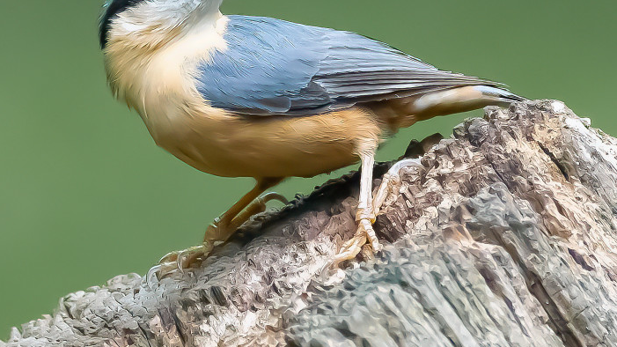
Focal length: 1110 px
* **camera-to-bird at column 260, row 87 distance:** 283 mm.
